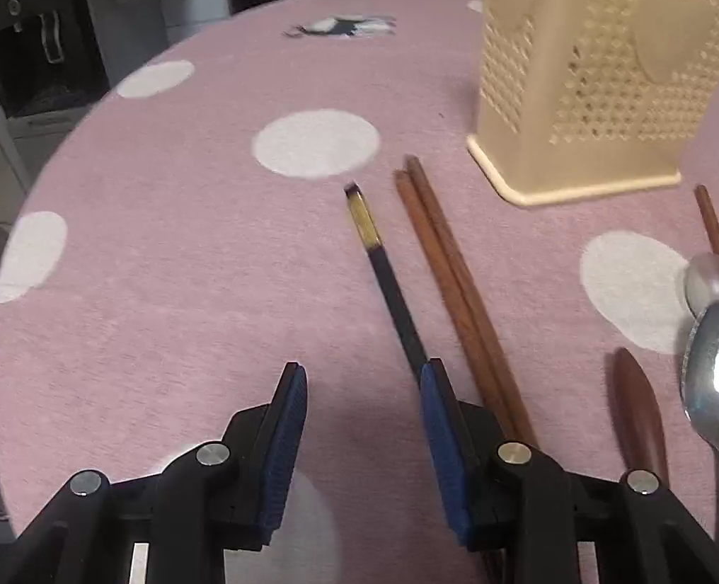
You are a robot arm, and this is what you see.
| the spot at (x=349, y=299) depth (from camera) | 6.6 inches. |
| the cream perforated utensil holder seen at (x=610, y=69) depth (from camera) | 5.5 inches. |
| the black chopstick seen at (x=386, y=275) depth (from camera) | 6.8 inches. |
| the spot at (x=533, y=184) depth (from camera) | 7.4 inches. |
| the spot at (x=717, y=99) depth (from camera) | 11.5 inches. |
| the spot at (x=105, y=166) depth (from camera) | 9.2 inches. |
